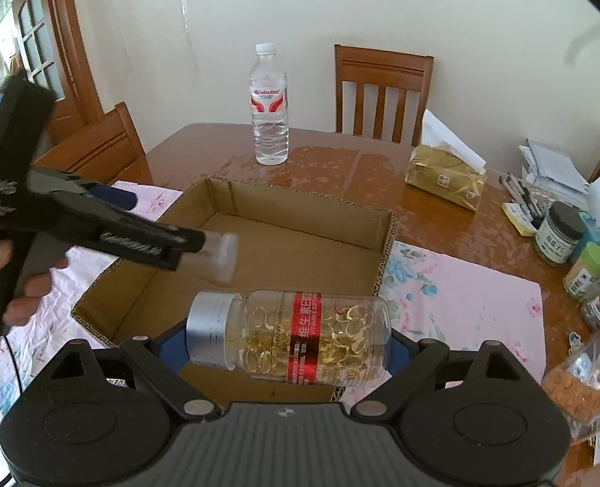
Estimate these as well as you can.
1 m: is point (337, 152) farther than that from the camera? No.
